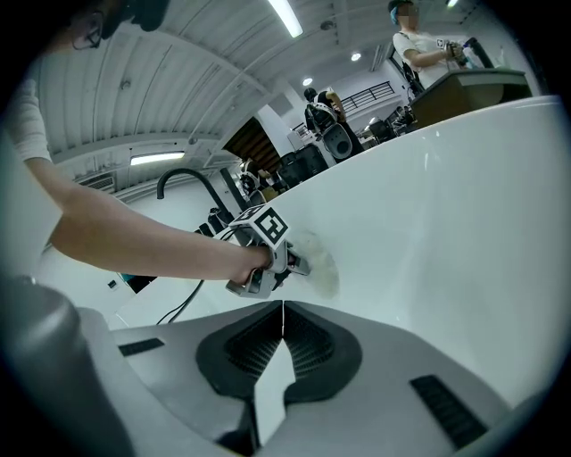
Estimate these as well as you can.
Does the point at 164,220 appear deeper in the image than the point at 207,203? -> no
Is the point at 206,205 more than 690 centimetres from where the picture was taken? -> no
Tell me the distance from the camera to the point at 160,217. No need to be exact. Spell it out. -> two hundred sixty centimetres
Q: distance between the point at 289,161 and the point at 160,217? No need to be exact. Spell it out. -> three hundred twenty-six centimetres
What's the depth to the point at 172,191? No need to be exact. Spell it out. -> two hundred ninety-nine centimetres
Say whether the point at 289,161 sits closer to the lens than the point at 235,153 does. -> yes
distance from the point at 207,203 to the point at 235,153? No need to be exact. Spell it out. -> one hundred seventy-seven centimetres
